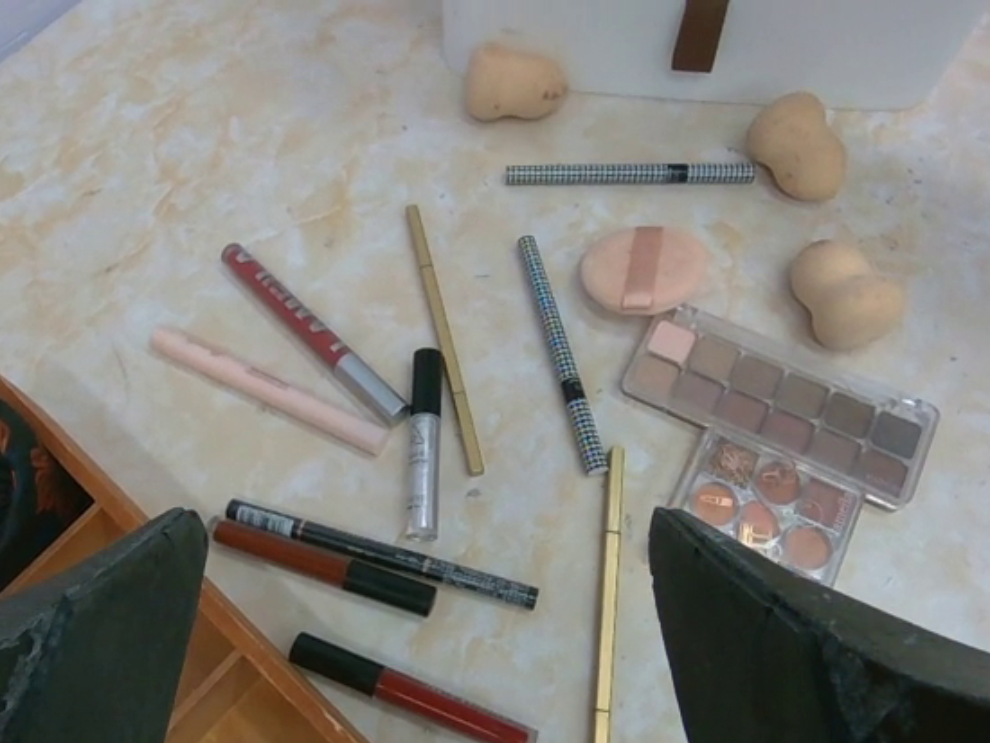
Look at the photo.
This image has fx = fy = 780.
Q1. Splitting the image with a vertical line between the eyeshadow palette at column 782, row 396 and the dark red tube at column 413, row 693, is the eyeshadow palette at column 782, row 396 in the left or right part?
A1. Right

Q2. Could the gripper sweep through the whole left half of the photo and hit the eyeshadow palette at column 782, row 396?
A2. No

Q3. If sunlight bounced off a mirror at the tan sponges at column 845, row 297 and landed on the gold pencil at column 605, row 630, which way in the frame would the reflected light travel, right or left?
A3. Left

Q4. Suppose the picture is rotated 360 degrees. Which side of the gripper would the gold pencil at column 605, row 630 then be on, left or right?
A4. Right

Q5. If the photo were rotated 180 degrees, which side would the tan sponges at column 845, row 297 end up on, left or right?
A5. Left

